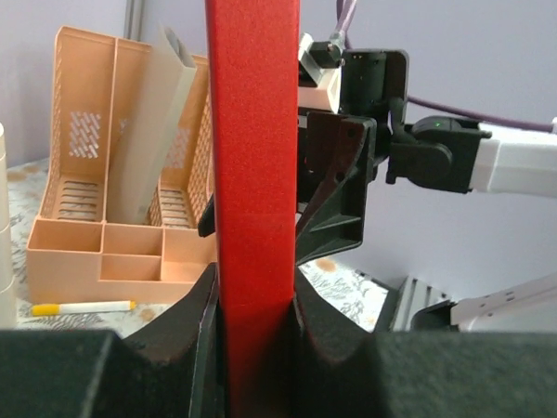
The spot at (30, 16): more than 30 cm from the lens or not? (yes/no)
yes
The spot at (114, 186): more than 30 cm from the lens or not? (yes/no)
yes
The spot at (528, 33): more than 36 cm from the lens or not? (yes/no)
yes
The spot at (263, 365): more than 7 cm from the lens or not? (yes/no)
yes
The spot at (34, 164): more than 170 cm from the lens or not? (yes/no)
no
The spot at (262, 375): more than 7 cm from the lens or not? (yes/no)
yes
